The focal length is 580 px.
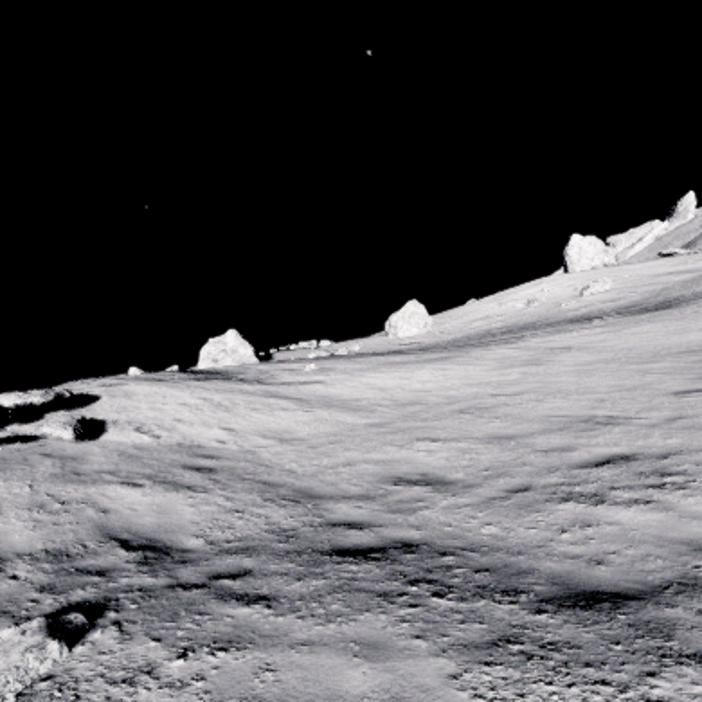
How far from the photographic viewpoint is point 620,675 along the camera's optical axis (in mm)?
3892

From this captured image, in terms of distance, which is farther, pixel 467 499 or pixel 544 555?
pixel 467 499

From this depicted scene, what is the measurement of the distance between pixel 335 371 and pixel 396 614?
50.7ft

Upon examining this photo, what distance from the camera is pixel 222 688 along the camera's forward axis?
3.82 m

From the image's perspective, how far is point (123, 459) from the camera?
9.92 m

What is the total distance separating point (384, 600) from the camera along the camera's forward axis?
199 inches

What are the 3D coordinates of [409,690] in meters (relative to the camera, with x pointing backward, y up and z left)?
(-3.78, -2.05, -0.32)

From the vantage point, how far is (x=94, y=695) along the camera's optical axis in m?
3.77

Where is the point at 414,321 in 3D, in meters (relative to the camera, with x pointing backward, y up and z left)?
(-41.19, 2.19, -4.23)

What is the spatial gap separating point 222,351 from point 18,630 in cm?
2778

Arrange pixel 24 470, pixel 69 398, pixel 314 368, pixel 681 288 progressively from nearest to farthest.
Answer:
pixel 24 470 < pixel 69 398 < pixel 314 368 < pixel 681 288

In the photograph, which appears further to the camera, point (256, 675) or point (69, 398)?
point (69, 398)

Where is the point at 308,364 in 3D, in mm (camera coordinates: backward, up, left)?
(-21621, -462, 1704)

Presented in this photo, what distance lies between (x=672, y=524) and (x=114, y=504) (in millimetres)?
6484

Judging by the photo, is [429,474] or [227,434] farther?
[227,434]

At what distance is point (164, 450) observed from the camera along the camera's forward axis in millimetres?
10955

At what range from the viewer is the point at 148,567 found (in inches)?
234

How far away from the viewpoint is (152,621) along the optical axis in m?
4.68

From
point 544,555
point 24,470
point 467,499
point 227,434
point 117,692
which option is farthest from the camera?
point 227,434

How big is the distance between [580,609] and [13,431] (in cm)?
1200

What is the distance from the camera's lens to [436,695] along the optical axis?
12.2 feet

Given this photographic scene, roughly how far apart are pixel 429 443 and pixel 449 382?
236 inches

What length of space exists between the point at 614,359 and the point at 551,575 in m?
12.8
